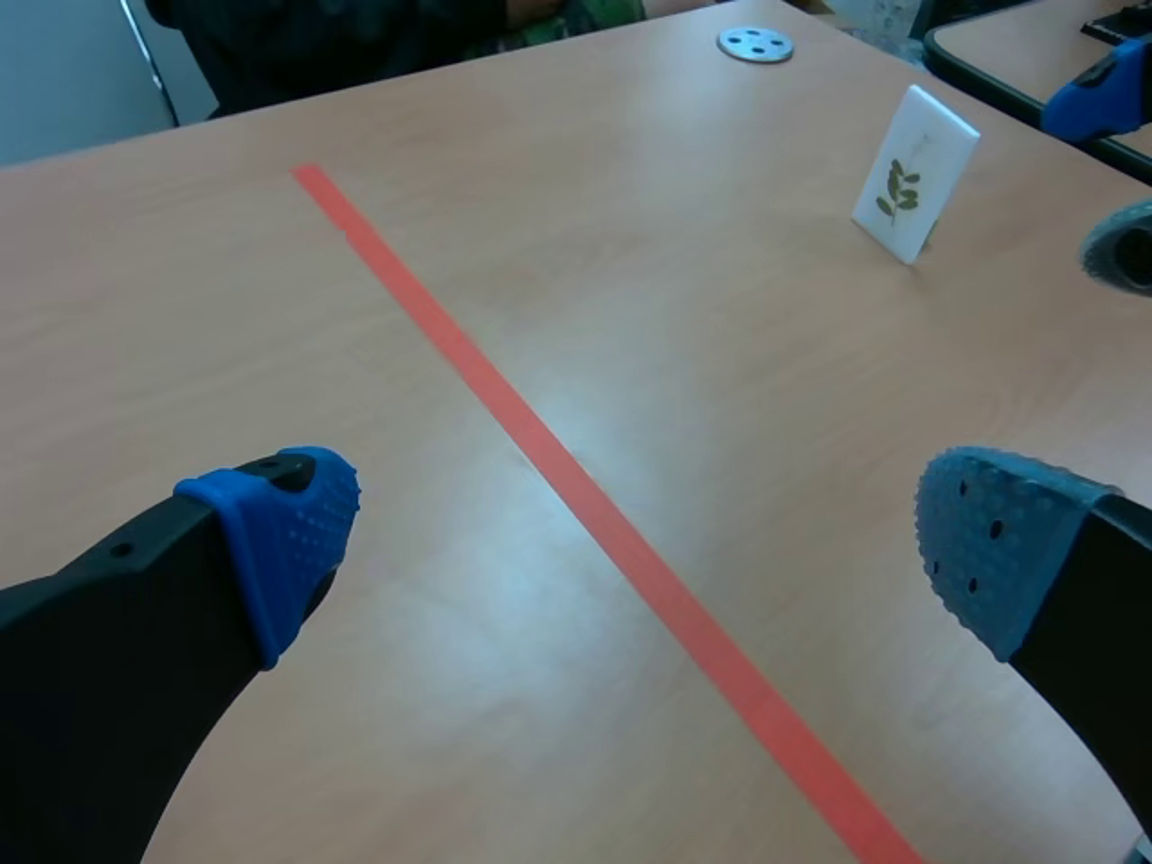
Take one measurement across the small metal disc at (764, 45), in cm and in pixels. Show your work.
Physical span: about 7.3 cm
Edges: (716, 40), (793, 49)
Span in the image = sqrt((793 - 716)^2 + (49 - 40)^2) = 78 px
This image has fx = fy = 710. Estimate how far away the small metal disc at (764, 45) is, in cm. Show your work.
Distance from the camera = focal length * physical span / span in the image = 710 * 7.3 / 78 = 66.4 cm
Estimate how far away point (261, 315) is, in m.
0.407
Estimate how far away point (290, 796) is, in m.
0.258
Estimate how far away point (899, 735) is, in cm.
28.8
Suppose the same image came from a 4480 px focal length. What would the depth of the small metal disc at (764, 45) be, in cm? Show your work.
Distance from the camera = focal length * physical span / span in the image = 4480 * 7.3 / 78 = 419.3 cm
